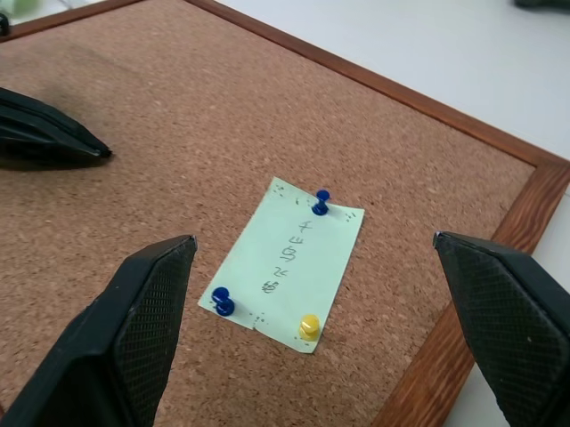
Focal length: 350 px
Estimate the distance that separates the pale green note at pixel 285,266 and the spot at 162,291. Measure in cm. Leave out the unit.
8.5
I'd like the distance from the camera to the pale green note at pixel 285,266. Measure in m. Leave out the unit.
0.157
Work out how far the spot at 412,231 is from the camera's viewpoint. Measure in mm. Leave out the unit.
173
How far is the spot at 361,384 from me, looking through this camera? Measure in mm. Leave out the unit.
128
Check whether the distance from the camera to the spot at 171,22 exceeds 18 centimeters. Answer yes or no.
Yes.
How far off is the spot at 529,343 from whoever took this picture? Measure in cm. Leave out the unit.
6.4
